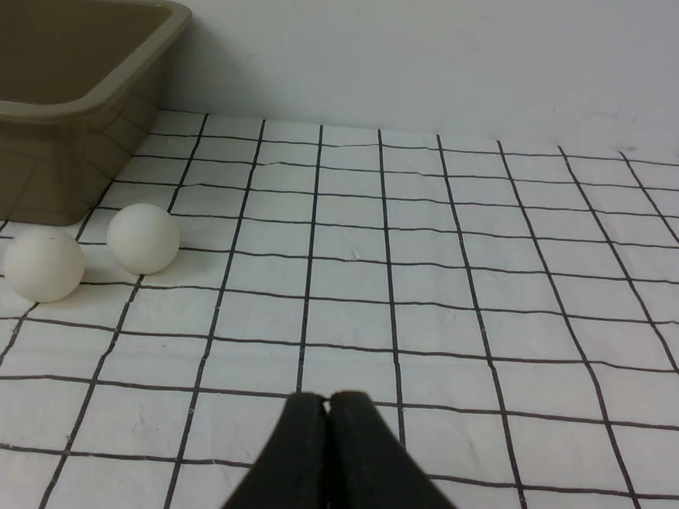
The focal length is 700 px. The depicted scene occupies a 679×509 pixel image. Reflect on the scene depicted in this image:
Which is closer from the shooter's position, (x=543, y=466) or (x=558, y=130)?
(x=543, y=466)

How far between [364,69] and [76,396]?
13.97 inches

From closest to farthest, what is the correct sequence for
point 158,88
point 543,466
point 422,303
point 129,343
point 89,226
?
point 543,466, point 129,343, point 422,303, point 89,226, point 158,88

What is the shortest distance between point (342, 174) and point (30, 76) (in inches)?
10.72

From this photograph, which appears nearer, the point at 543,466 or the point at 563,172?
the point at 543,466

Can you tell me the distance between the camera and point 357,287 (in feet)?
1.319

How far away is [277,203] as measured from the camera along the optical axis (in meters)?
0.477

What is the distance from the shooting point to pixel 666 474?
0.306 metres

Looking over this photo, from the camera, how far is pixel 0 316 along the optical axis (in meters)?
0.358

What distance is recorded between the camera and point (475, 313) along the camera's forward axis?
0.390 m

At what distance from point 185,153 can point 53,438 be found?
0.930ft

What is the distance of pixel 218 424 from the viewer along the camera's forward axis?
0.308 m

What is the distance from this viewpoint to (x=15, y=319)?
14.06 inches

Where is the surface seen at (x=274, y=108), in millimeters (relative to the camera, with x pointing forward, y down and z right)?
(591, -123, -55)

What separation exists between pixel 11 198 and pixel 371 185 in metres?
0.240

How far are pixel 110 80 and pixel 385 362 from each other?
0.735 ft

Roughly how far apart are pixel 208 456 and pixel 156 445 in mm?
23

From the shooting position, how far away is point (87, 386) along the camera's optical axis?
0.321 m

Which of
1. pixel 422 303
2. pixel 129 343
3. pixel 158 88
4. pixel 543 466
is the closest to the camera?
pixel 543 466

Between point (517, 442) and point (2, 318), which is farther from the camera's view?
point (2, 318)

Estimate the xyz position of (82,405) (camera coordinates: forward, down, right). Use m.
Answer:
(0.311, 0.068, -0.115)

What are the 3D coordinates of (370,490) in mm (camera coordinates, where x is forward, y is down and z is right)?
(84, 28, 4)

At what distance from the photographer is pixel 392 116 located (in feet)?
1.912
